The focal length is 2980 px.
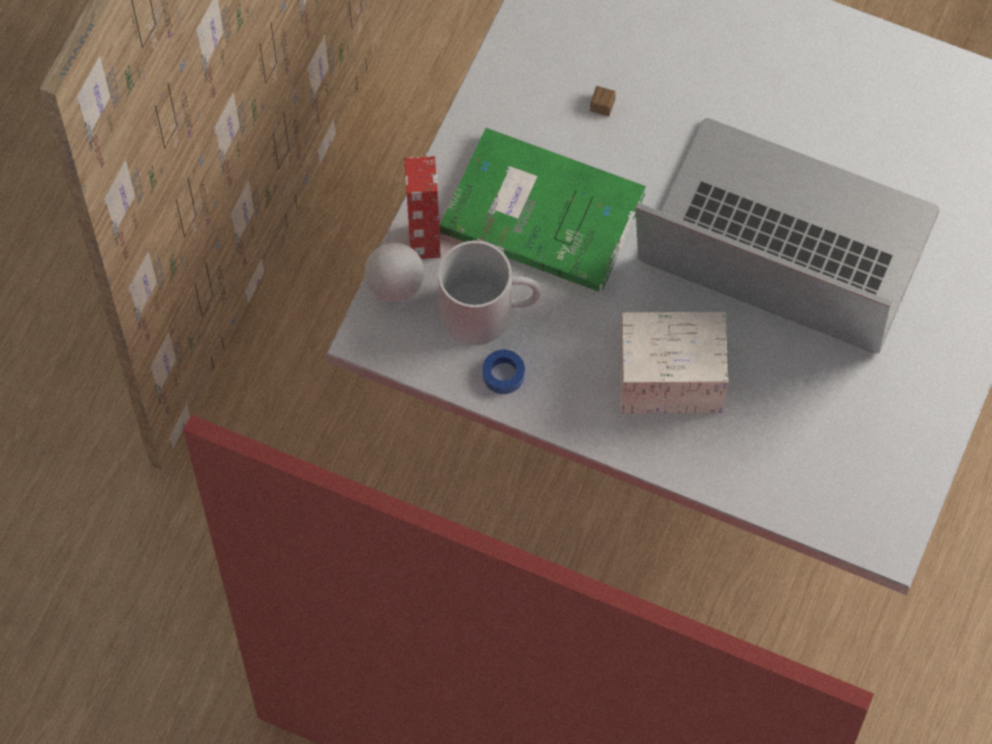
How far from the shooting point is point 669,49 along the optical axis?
3911 mm

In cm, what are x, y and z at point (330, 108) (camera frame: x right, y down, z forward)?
(-25.2, -40.3, 454.4)

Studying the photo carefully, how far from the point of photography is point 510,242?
377.6 centimetres

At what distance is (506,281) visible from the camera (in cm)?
371.5

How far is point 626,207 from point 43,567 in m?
1.11

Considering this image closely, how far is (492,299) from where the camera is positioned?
12.347 ft

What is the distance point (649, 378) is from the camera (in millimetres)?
3617

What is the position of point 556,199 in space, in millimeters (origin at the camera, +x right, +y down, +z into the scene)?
(77, -221, 3800)

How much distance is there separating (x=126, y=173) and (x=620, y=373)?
664 millimetres

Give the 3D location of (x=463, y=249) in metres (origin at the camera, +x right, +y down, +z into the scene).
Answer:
(-0.040, -0.152, 3.684)

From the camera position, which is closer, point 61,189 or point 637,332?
point 637,332

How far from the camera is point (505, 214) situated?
149.27 inches

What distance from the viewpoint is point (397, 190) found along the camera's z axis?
459.3 cm

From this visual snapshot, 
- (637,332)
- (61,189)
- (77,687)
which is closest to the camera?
(637,332)

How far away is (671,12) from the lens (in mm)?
3934

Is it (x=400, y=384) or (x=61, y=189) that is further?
(x=61, y=189)

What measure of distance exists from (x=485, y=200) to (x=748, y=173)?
340 mm

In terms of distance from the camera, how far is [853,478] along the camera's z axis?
3671 mm

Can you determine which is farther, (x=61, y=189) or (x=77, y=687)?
(x=61, y=189)

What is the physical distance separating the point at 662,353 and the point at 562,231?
0.813 ft

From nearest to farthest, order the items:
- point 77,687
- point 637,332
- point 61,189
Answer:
point 637,332, point 77,687, point 61,189

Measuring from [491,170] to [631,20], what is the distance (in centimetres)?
29.8

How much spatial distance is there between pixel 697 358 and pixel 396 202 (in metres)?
1.07
